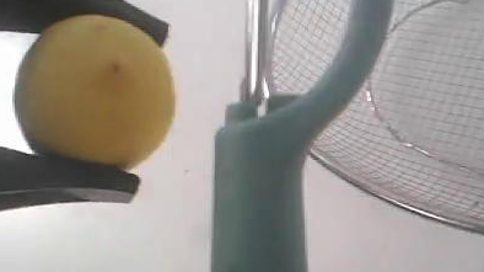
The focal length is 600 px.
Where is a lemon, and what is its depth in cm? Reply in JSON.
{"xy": [95, 90], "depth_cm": 19.6}
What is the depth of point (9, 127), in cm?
59.4
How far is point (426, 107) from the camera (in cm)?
38.0
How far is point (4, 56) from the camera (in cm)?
64.4
